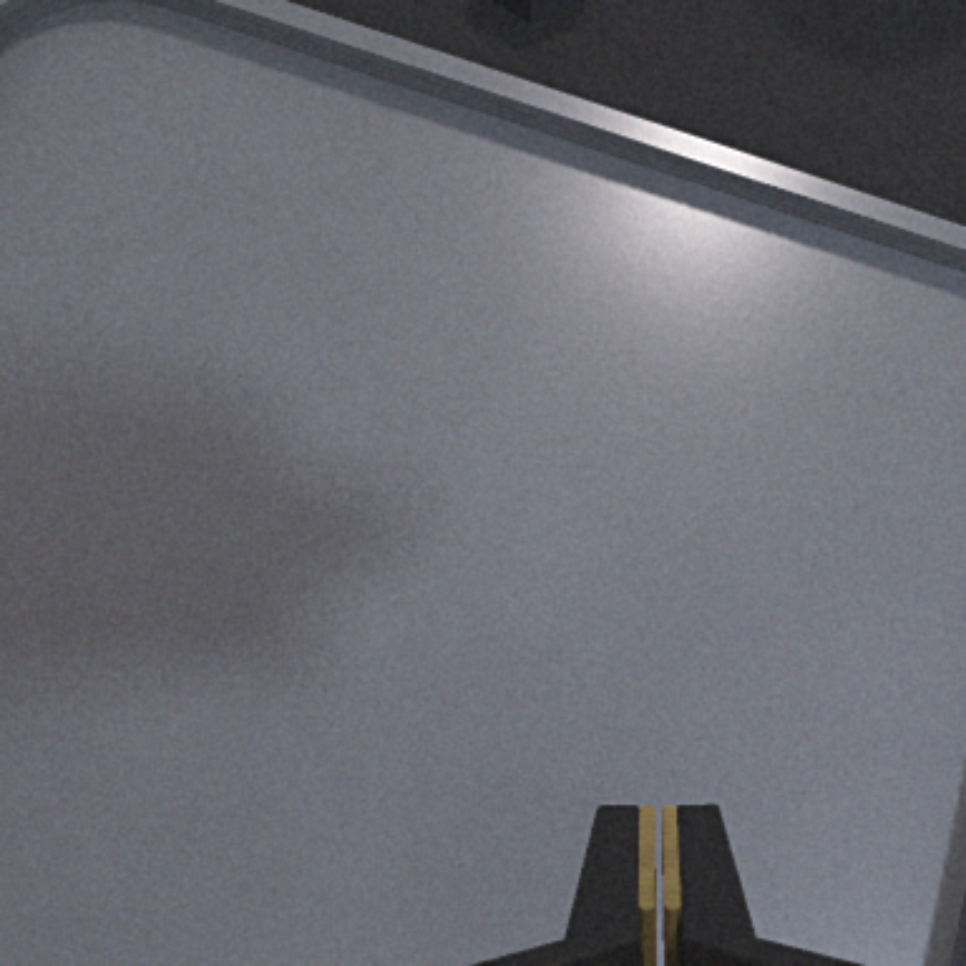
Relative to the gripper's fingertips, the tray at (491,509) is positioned 0.035 metres to the left, 0.012 metres up and 0.110 metres forward.
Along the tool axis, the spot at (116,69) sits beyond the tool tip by 0.148 metres.
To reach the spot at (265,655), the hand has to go left.
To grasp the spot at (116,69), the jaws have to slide left.
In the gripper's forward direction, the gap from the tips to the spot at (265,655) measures 0.091 metres.
